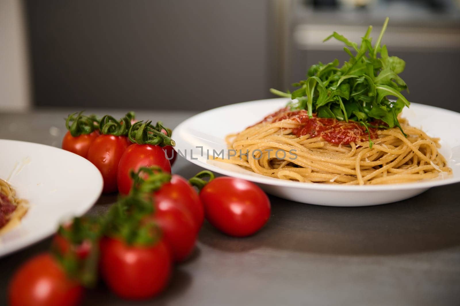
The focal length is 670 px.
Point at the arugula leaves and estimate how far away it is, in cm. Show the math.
Position in the image: (354, 85)
Edges: (271, 92), (401, 78)
Apparent size = √((401 - 271)² + (92 - 78)²) = 131 px
Physical size ≈ 9.6 cm
Depth = focal length · physical size / apparent size = 670 · 9.6 / 131 = 49.1 cm
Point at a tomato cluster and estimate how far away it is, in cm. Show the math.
Position in the image: (119, 147)
Edges: (64, 137), (176, 157)
Apparent size = √((176 - 64)² + (157 - 137)²) = 114 px
Physical size ≈ 7.9 cm
Depth = focal length · physical size / apparent size = 670 · 7.9 / 114 = 46.4 cm
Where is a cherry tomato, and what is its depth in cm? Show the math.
Position in the image: (134, 268)
Edges: (101, 260), (169, 276)
Apparent size = √((169 - 101)² + (276 - 260)²) = 70 px
Physical size ≈ 3.5 cm
Depth = focal length · physical size / apparent size = 670 · 3.5 / 70 = 33.5 cm
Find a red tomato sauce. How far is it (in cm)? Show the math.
Position in the image: (324, 127)
Edges: (266, 116), (376, 137)
Apparent size = √((376 - 266)² + (137 - 116)²) = 112 px
Physical size ≈ 8.3 cm
Depth = focal length · physical size / apparent size = 670 · 8.3 / 112 = 49.7 cm
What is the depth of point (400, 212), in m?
0.438
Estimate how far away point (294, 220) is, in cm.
42.8
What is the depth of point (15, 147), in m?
0.464
